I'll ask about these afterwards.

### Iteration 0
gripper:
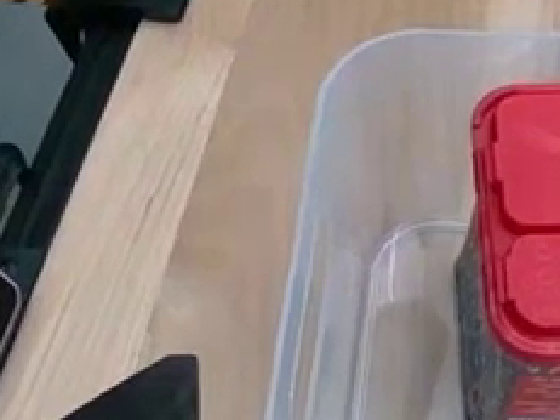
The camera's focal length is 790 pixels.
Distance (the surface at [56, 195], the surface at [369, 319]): 124 millimeters.
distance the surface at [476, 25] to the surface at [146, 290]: 158 millimeters.
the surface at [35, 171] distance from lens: 298 millimeters.

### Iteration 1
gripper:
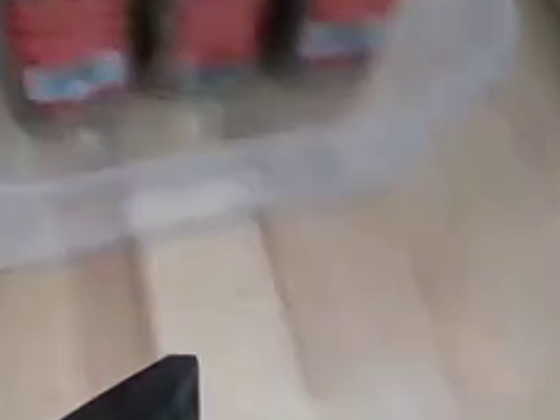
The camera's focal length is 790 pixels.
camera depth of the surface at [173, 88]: 296 millimeters.
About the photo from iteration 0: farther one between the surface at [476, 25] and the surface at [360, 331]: The surface at [476, 25].
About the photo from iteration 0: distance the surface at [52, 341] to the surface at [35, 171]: 70 millimeters.
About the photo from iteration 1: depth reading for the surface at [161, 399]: 88 millimeters.
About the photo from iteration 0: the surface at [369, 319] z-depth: 247 millimeters.
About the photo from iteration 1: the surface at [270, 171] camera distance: 270 millimeters.
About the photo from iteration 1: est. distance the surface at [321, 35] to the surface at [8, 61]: 107 millimeters.
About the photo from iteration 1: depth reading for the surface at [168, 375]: 96 millimeters.
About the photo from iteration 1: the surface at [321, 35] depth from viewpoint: 288 millimeters.
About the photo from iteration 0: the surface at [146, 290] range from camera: 266 millimeters.
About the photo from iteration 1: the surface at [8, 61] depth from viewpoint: 258 millimeters.
